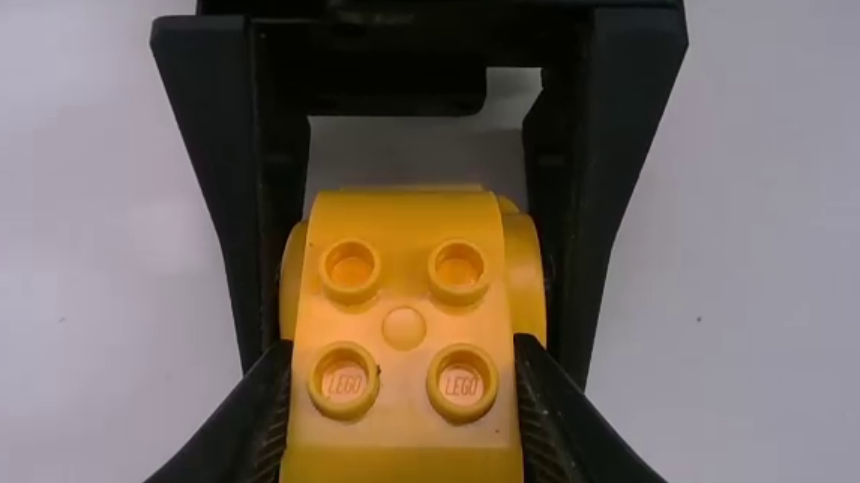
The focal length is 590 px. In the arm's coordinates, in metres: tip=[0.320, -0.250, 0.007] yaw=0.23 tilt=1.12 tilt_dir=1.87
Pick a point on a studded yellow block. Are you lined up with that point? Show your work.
Studded yellow block: at (411, 287)
Going straight down, the gripper lands at: (409, 371)
Offset right in the picture ≈ 0.003 m
Offset up in the picture ≈ 0.008 m
Picture right, in the arm's axes = (cos(yaw), sin(yaw)) = (cos(0.23), sin(0.23)) = (0.974, 0.228)
Picture up, in the arm's axes = (-sin(yaw), cos(yaw)) = (-0.228, 0.974)
Move = offset right × picture right + offset up × picture up = 0.003 × (0.974, 0.228) + 0.008 × (-0.228, 0.974) = (0.001, 0.008) m
New position = tip + move = (0.320, -0.250) + (0.001, 0.008) = (0.321, -0.242) m
Length of the move = √(0.001² + 0.008²) = 0.008 m
Lined up (within 0.02 m)? 0.008 < 0.02, so yes
